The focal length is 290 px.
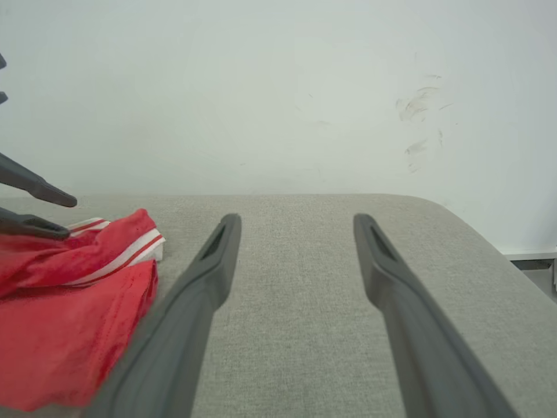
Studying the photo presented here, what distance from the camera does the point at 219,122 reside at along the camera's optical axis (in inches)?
21.83

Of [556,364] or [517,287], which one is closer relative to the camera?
[556,364]

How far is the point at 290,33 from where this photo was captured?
0.485 meters

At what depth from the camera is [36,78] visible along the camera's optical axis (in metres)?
0.500

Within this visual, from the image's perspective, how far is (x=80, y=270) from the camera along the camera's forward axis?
0.729 feet

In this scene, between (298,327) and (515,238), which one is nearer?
(298,327)

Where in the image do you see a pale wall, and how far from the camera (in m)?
(271, 87), 0.527 m

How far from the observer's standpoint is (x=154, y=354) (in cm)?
6.1

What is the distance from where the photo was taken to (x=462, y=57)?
51.4 cm

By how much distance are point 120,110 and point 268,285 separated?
471 mm

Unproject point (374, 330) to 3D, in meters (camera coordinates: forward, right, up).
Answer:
(0.227, 0.079, -0.100)

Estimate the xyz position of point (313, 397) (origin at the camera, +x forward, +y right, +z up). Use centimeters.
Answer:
(18.3, 2.3, -12.4)

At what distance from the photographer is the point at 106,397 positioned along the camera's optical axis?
0.053 m

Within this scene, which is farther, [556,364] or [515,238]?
[515,238]

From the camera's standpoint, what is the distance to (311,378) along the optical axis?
19.2cm

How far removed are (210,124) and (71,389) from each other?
0.476 m

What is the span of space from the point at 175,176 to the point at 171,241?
324 mm

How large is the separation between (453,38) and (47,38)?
0.719 metres
